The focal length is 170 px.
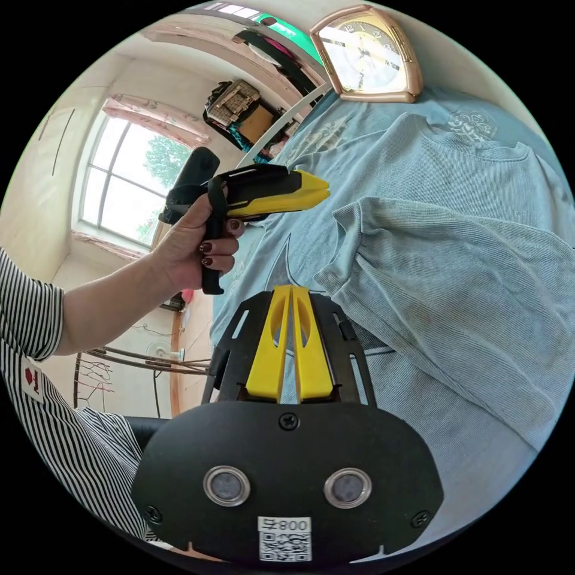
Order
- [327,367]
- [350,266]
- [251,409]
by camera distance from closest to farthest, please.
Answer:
[251,409] → [327,367] → [350,266]

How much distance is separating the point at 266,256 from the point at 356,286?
0.24 m

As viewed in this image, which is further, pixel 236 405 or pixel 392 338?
pixel 392 338

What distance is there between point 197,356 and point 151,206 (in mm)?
3364

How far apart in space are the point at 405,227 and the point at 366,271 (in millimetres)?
84

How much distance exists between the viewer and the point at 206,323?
7.232 ft

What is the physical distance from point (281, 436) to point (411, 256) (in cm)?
22.6

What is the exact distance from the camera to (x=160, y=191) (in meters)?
2.49

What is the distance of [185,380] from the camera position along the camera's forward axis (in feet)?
8.12

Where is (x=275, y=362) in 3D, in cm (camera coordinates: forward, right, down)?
(6.9, -0.6, 3.1)

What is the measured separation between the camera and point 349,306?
21.7 centimetres

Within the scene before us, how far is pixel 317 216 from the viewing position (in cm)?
31.6

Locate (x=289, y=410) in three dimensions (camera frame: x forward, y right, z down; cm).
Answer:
(4.7, 0.0, 3.9)

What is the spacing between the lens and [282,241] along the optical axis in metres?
0.37

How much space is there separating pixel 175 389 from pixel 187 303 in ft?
6.48

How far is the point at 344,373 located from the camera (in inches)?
2.54

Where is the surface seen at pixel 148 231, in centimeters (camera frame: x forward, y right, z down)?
(307.8, -346.9, -149.4)

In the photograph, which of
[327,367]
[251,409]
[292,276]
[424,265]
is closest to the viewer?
[251,409]

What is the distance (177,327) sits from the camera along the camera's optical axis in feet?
11.74

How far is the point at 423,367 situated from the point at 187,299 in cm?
403.2

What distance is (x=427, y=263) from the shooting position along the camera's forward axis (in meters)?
0.16

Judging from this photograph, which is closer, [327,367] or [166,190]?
[327,367]

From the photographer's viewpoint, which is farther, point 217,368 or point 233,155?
point 233,155
